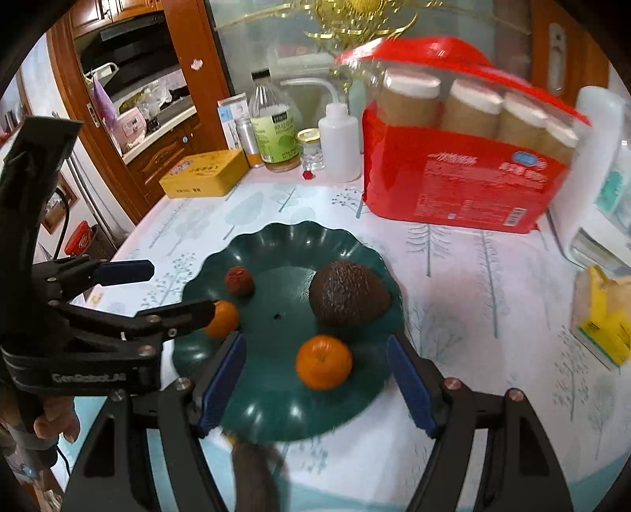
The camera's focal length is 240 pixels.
Looking at this photo's reflection in a mirror, which side of the picture is the yellow box at (204, 175) on, left or right? right
Would a positive result for the width of the yellow box at (204, 175) minus the width of the small orange at (323, 361) indicate a calculation mistake? no
